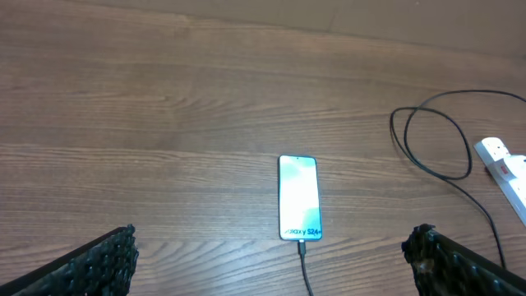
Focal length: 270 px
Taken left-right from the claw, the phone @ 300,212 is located 6.6 cm right.
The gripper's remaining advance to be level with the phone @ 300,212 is 31.0 cm.
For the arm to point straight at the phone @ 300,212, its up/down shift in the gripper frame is 24.2 cm down.
